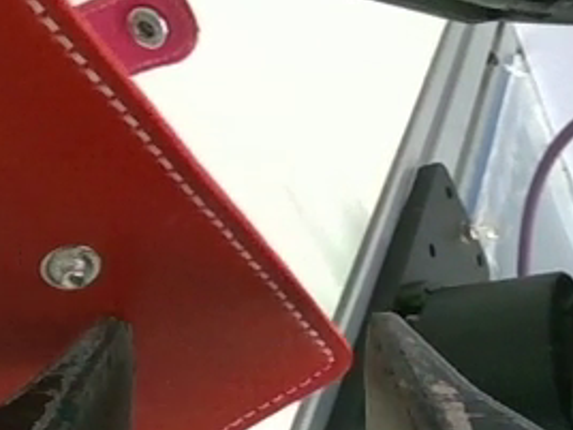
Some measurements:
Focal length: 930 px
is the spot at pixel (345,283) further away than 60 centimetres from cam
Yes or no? no
